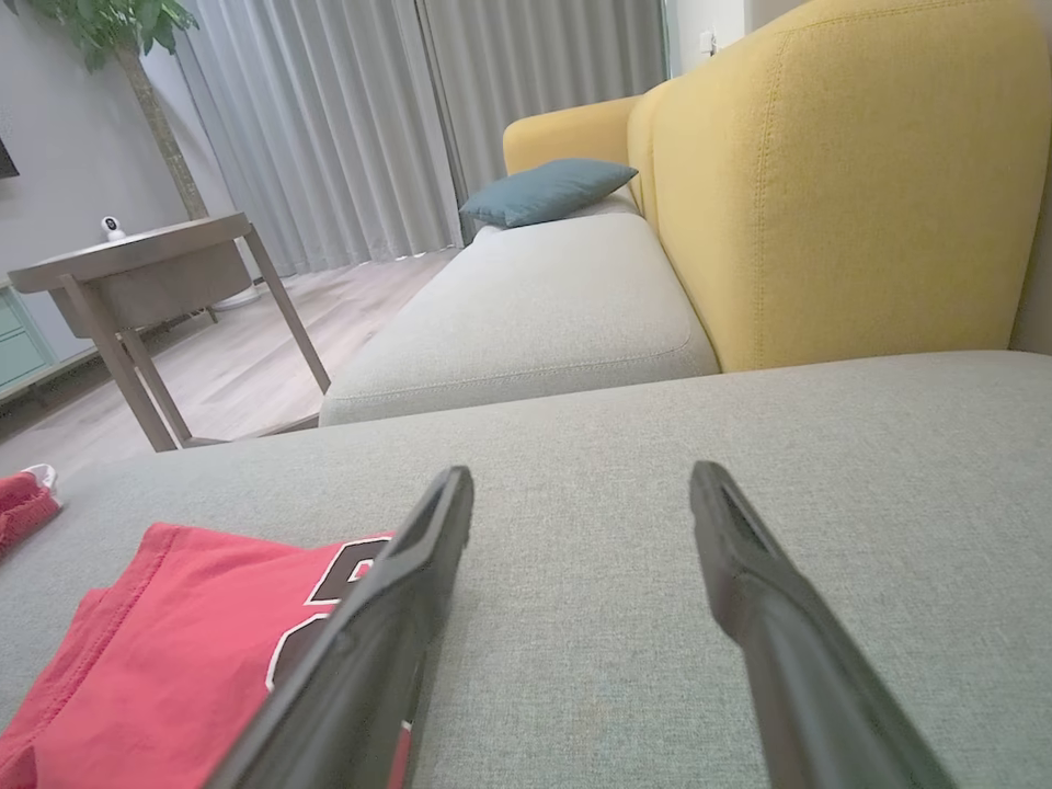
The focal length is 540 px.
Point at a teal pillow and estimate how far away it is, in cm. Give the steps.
Location: (532, 198)
Opposite edges: (473, 218), (624, 165)
Size in pixels = √((624 − 473)² + (218 − 165)²) = 160 px
Physical size ≈ 53.4 cm
Depth = focal length × physical size ÷ size in pixels = 540 × 53.4 ÷ 160 = 180.2 cm
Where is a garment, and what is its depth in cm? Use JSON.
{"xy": [185, 639], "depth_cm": 26.5}
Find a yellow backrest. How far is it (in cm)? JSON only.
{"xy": [843, 179], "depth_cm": 51.7}
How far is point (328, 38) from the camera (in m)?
3.197
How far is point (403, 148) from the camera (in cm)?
350.4
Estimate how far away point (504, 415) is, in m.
0.502
